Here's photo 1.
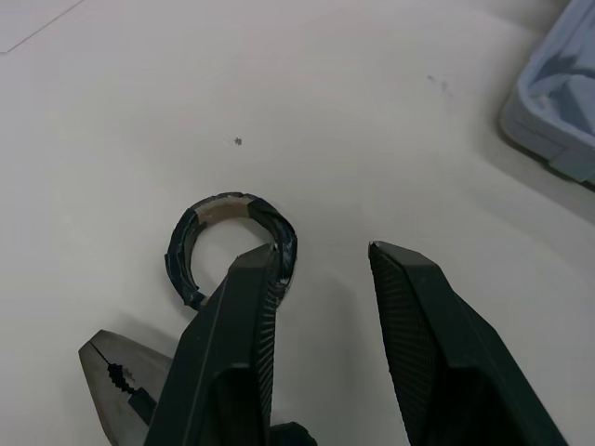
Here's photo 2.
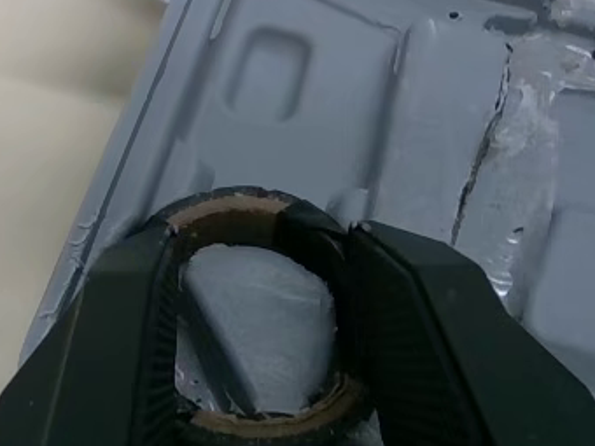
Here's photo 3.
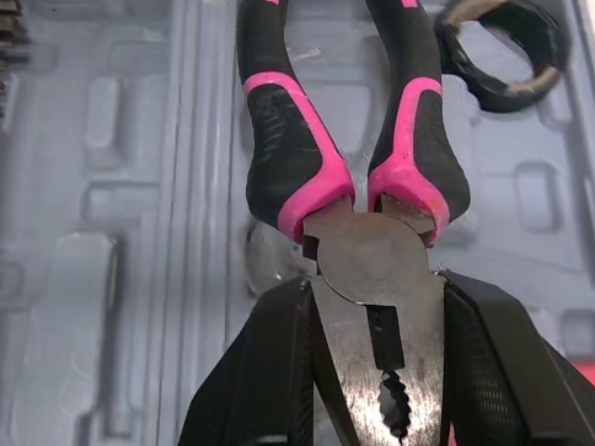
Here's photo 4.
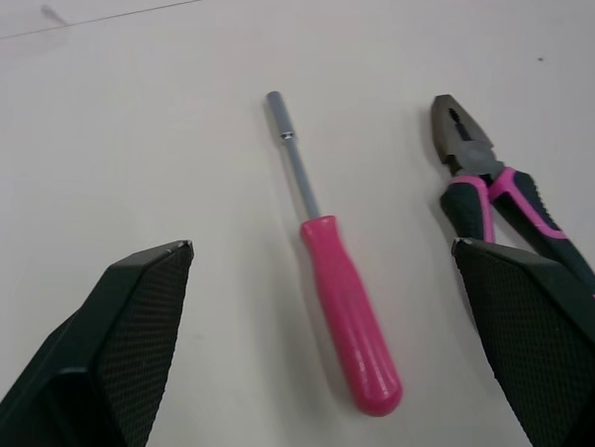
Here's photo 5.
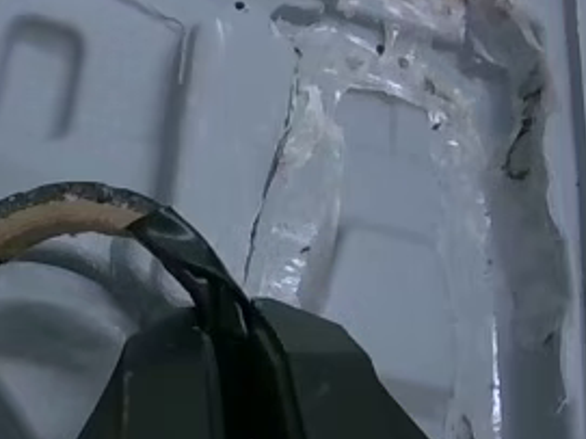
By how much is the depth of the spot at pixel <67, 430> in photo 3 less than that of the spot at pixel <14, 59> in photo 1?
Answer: 0.066 m.
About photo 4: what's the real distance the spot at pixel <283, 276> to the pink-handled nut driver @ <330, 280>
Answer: 0.028 m.
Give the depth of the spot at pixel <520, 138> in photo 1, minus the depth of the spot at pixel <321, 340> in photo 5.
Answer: 0.056 m.
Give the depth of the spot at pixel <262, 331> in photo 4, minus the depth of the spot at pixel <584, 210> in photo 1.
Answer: 0.046 m.
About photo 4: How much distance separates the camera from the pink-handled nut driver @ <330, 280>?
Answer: 0.173 m.
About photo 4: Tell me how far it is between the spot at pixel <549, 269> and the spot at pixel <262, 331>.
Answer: 0.130 m.
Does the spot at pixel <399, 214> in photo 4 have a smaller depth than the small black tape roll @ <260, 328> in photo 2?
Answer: No.
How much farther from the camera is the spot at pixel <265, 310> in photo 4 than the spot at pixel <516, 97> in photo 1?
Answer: 0.048 m.
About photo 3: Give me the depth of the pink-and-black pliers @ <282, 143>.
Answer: 0.106 m.
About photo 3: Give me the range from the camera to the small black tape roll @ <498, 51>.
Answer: 0.166 m.
